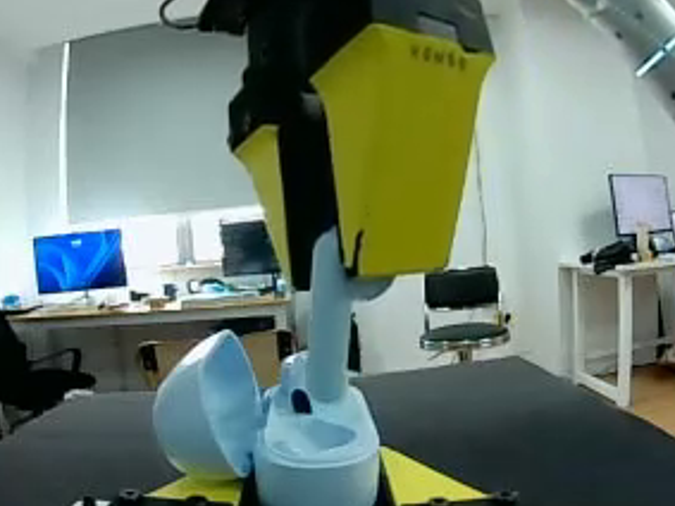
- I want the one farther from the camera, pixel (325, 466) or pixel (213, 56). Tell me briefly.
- The farther one is pixel (213, 56).
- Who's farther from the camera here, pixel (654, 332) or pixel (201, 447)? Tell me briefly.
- That's pixel (654, 332).
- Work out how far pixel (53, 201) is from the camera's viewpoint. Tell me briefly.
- It's roughly 9.4 ft from the lens.
